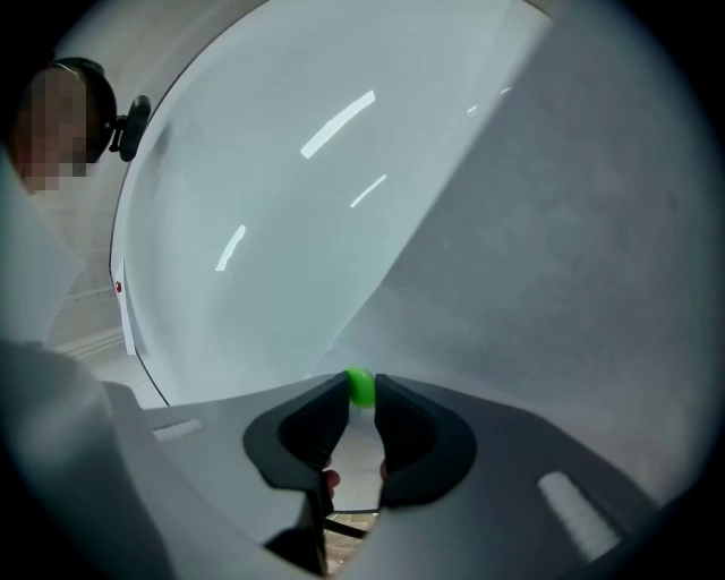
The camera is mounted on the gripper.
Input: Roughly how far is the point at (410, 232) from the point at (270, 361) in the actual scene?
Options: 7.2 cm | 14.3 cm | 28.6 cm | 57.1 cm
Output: 14.3 cm
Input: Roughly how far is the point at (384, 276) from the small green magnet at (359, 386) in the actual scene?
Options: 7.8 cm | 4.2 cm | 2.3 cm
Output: 7.8 cm
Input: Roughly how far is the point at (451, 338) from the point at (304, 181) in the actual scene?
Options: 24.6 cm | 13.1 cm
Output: 13.1 cm
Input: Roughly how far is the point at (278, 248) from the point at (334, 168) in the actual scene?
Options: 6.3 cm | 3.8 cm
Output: 6.3 cm
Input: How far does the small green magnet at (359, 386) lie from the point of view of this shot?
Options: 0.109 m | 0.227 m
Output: 0.109 m
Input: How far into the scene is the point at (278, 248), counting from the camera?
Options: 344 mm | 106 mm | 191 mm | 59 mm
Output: 106 mm
